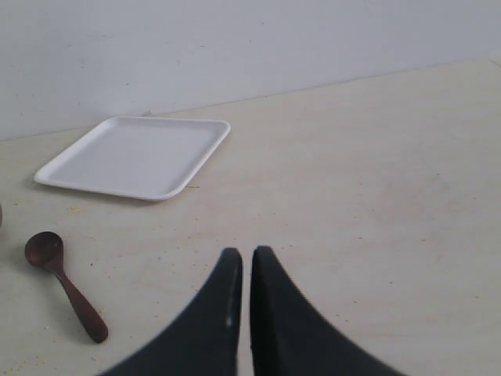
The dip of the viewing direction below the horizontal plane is 37°.
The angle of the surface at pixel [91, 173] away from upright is 89°.
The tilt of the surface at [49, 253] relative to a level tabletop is 9°.
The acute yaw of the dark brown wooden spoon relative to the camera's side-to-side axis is 43°.
